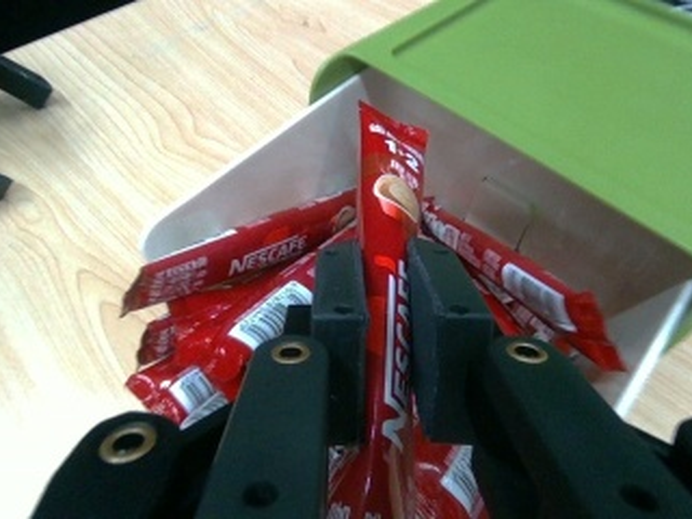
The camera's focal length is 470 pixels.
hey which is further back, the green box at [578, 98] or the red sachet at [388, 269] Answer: The green box.
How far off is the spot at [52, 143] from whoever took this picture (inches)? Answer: 12.9 in.
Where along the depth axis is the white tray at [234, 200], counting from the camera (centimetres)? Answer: 16.6 cm.
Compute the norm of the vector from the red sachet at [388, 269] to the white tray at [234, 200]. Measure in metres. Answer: 0.084 m.
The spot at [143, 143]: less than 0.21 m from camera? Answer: No.
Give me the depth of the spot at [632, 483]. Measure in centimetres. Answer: 4.8 cm.
